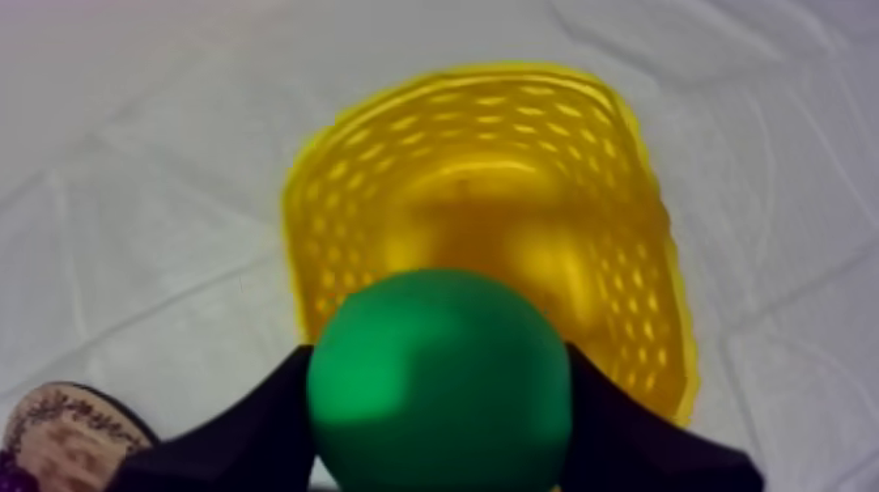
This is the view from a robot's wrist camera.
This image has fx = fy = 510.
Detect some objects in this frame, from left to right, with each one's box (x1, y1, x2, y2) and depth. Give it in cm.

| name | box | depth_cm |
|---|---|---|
| brown patterned coaster | [4, 383, 158, 492] | 33.1 |
| yellow plastic basket | [283, 64, 697, 425] | 32.6 |

